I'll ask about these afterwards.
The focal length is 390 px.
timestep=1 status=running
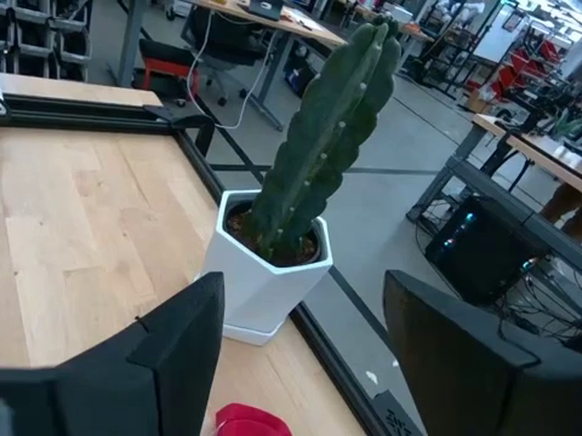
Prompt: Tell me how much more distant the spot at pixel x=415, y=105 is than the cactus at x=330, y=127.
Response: 16.4 feet.

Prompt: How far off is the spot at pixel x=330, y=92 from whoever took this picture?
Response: 1.1 feet.

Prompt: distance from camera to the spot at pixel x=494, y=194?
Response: 7.8 feet.

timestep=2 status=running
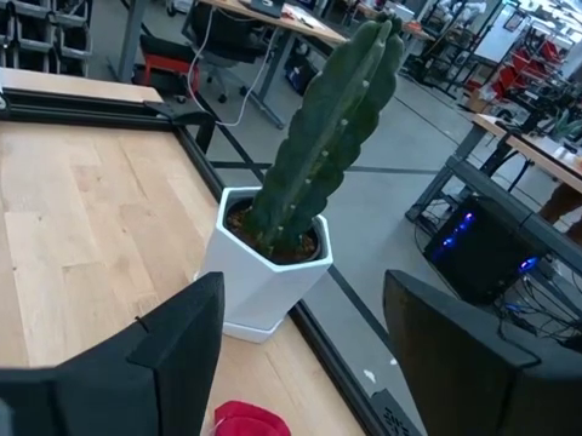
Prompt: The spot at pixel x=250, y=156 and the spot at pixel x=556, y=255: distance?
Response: 6.2 feet.

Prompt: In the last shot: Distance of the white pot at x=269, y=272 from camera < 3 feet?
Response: Yes.

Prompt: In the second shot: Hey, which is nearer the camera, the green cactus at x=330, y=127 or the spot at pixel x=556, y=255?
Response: The green cactus at x=330, y=127.

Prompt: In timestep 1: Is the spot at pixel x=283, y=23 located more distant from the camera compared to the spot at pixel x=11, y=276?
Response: Yes.

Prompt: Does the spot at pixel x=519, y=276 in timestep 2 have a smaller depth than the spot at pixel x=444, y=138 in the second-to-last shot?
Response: Yes.

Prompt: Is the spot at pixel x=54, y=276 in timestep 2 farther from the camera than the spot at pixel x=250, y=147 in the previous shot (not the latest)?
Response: No.

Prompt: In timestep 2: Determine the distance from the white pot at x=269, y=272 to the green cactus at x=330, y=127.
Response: 0.5 feet.

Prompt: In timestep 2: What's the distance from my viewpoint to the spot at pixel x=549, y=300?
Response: 8.6 feet.

